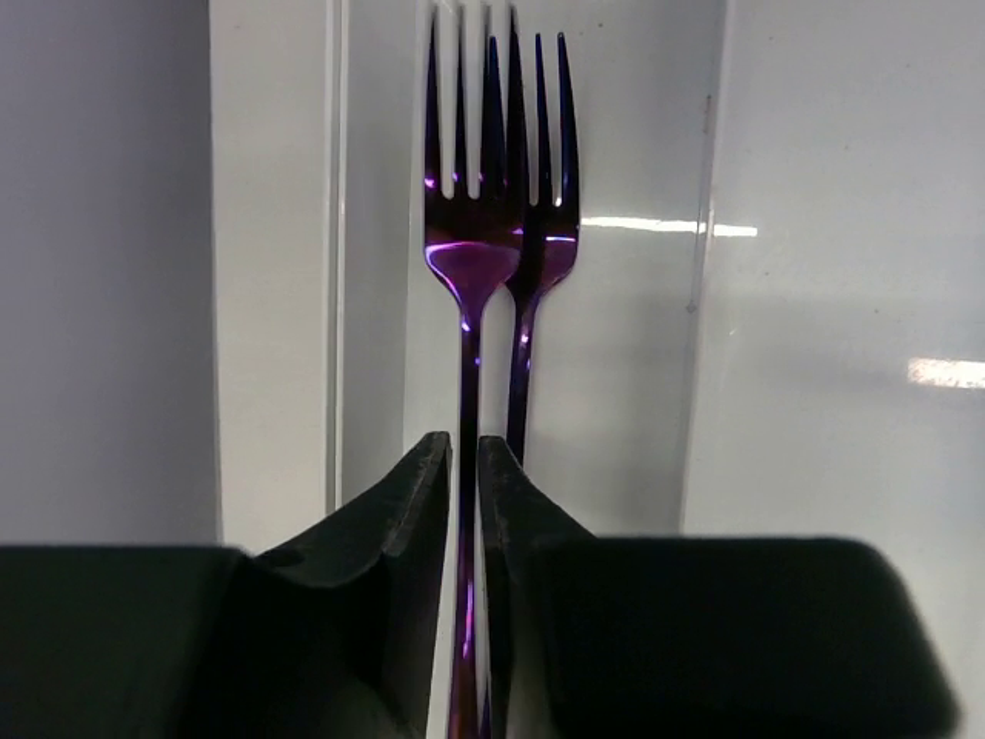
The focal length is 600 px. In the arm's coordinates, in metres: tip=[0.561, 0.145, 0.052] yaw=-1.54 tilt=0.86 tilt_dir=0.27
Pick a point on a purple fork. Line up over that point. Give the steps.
Purple fork: at (470, 262)
Where the gripper would land: (477, 440)
Error right in the image ≈ -0.003 m
Error up in the image ≈ 0.047 m
Image right, in the arm's axes = (cos(yaw), sin(yaw)) = (cos(-1.54), sin(-1.54)) = (0.031, -1.000)
Image up, in the arm's axes = (-sin(yaw), cos(yaw)) = (1.000, 0.031)
Move = error right · image right + error up · image up = -0.003 · (0.031, -1.000) + 0.047 · (1.000, 0.031) = (0.047, 0.004) m
New position = tip + move = (0.561, 0.145) + (0.047, 0.004) = (0.608, 0.149) m
Distance to move = √(0.047² + 0.004²) = 0.047 m
Lined up already (within 0.02 m)? 0.047 ≥ 0.02, so no
